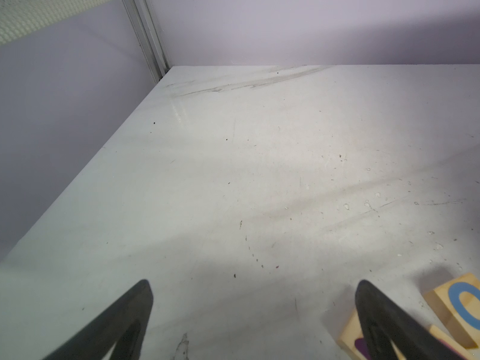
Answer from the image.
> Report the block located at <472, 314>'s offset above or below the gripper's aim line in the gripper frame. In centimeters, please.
In the end effector's frame, the vertical correction needed to align with the block located at <472, 314> is 3.2 centimeters down.
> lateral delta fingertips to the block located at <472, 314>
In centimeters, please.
Compared with the fingertips, the block located at <472, 314> sits off to the side by 12.6 centimeters to the right.
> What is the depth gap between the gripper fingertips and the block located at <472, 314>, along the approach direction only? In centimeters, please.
The forward distance from the fingertips along the approach axis to the block located at <472, 314> is 0.9 centimeters.
